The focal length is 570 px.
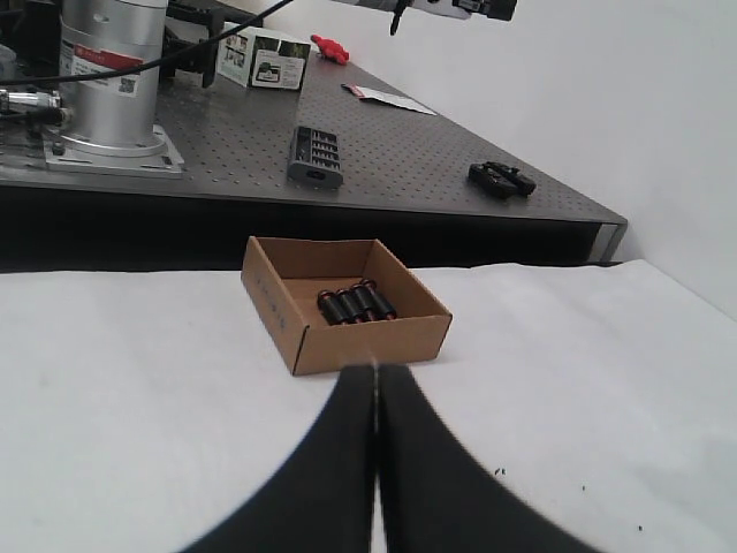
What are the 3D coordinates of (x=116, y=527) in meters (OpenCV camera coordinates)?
(-0.138, 0.151, 0.314)

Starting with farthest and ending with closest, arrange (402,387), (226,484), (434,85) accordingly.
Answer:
(434,85) → (226,484) → (402,387)

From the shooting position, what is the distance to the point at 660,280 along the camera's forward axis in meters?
0.902

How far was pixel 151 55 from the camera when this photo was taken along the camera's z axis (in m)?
0.590

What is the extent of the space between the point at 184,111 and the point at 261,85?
0.943ft

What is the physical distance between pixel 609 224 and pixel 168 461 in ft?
2.666

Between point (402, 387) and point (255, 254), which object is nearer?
point (402, 387)

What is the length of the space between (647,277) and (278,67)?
0.745 m

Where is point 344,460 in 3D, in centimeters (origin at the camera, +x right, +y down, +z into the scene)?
(-0.3, 2.9, 8.0)

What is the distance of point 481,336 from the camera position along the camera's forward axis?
60.3 centimetres

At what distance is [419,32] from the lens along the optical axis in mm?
1411

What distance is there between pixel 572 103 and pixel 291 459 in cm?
108.2

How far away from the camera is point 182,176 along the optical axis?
0.619 meters

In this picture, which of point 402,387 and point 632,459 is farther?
point 632,459

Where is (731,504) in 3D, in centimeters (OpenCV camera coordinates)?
(29.7, 20.6, 46.8)

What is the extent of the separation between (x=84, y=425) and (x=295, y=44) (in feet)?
2.838

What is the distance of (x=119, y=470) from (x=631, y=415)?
1.472 ft

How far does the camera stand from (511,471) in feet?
1.425

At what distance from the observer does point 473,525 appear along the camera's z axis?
64mm

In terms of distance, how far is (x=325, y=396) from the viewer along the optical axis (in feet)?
1.484

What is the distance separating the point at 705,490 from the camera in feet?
1.560

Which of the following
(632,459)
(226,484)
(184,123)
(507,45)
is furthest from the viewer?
(507,45)

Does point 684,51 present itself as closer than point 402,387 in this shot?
No
